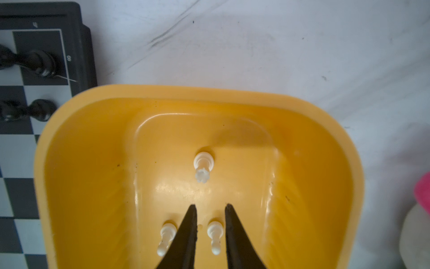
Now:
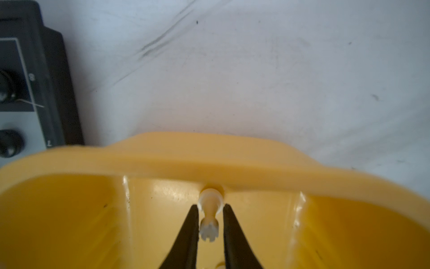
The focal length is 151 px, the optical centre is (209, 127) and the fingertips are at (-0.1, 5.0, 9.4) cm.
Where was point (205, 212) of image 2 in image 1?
[199, 165]
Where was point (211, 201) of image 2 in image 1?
[204, 160]
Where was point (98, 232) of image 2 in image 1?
[112, 186]
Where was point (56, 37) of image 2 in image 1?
[86, 31]
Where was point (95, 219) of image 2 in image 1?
[111, 174]
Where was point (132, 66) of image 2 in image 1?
[143, 54]
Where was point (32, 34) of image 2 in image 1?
[73, 26]
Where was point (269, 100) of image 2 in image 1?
[247, 80]
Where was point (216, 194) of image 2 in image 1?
[208, 156]
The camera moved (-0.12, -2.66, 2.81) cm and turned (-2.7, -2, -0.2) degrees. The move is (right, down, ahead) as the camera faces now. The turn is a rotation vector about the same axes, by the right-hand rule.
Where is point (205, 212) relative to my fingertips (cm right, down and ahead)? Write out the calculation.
In image 1: (199, 165)
Lens distortion: small
Corrected for the turn = (199, 165) rotated by (2.7, 2, 0.2) degrees = (204, 157)
Shift in y = 157 - 212 = -55 px
Pixels from centre = 157 - 127 = 30 px
Depth = (focal length * move down - pixels from centre * move ahead) / shift = (151 * (-2.66) - 30 * 2.81) / (-55) = (-401.66 - 84.3) / (-55) = -485.96 / (-55) = 8.8 cm
Right of the camera ≈ -0.3 cm
Down from the camera ≈ 4.7 cm
Offset = (right, down, depth) - fingertips = (-0.3, 4.7, 8.8) - (-0.1, 5.0, 9.4) = (-0.2, -0.3, -0.6) cm
Between the fingers? yes
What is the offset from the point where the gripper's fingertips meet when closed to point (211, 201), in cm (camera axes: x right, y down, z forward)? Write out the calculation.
In image 1: (204, 160)
Lens distortion: small
Corrected for the turn = (204, 160) rotated by (2.7, 2, 0.2) degrees = (209, 153)
Shift in y = 153 - 201 = -48 px
Pixels from centre = 153 - 127 = 26 px
Depth = (focal length * move down - pixels from centre * move ahead) / shift = (151 * (-2.66) - 26 * 2.81) / (-48) = (-401.66 - 73.06) / (-48) = -474.72 / (-48) = 9.9 cm
Right of the camera ≈ 0.1 cm
Down from the camera ≈ 4.5 cm
Offset = (right, down, depth) - fingertips = (0.1, 4.5, 9.9) - (-0.1, 5.0, 9.4) = (0.2, -0.5, 0.5) cm
Between the fingers? maybe
